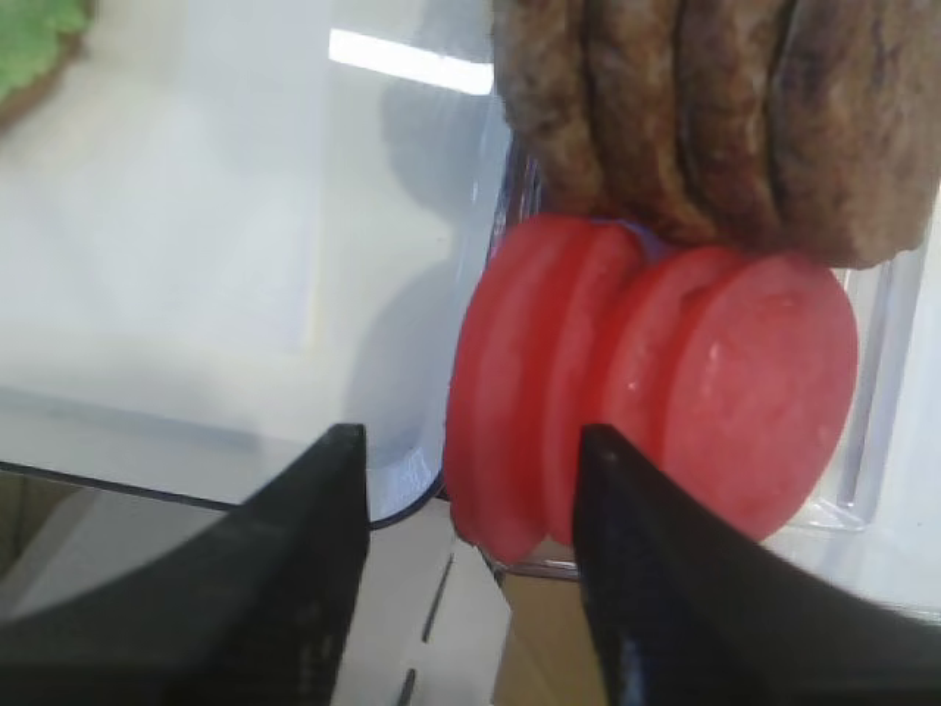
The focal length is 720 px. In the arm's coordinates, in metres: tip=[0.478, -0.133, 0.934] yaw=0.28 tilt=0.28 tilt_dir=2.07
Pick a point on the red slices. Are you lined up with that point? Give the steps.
Red slices: pixel (662, 383)
Spot straight below the gripper: (480, 435)
Gap right in the picture ~ 0.043 m
Gap up in the picture ~ 0.006 m
Picture right, in the arm's axes = (cos(yaw), sin(yaw)) = (cos(0.28), sin(0.28)) = (0.961, 0.276)
Picture up, in the arm's axes = (-sin(yaw), cos(yaw)) = (-0.276, 0.961)
Move = gap right * picture right + gap up * picture up = 0.043 * (0.961, 0.276) + 0.006 * (-0.276, 0.961) = (0.040, 0.018) m
Target = tip + move = (0.478, -0.133) + (0.040, 0.018) = (0.518, -0.115) m
Distance to move = sqrt(0.040**2 + 0.018**2) = 0.044 m
Lined up (within 0.02 m)? 0.044 >= 0.02, so no
